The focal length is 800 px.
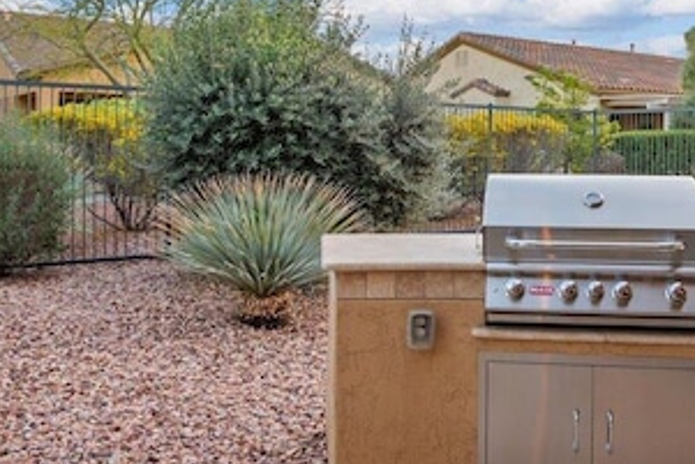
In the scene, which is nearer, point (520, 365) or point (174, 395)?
point (520, 365)

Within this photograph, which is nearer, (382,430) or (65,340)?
(382,430)

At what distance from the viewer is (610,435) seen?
2742mm

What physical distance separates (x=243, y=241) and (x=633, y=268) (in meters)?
3.55

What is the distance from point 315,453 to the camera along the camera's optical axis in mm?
3591

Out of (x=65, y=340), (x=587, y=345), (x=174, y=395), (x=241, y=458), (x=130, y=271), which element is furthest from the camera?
(x=130, y=271)

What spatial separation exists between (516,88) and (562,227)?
24.7 metres

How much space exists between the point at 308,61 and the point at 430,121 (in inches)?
56.7

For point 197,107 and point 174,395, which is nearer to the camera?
point 174,395

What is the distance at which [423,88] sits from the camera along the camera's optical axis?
8344 mm

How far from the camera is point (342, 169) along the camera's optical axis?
25.1 ft

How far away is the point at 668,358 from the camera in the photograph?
2.65 meters

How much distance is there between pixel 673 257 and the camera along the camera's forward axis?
258 centimetres

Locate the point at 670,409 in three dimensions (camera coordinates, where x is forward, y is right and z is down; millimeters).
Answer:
(2674, 1126, 620)

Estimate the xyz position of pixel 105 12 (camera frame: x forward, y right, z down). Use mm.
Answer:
(15543, -4442, -4116)

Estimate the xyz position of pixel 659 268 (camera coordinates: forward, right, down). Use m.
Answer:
(2.60, 1.06, 0.13)

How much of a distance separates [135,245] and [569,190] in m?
7.48

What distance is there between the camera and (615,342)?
106 inches

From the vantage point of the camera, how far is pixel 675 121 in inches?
606

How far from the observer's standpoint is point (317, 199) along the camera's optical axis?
6358mm

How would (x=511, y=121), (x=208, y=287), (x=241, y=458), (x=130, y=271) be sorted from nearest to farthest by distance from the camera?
(x=241, y=458), (x=208, y=287), (x=130, y=271), (x=511, y=121)

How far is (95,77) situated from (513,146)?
11060mm

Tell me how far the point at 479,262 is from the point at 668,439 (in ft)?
2.98
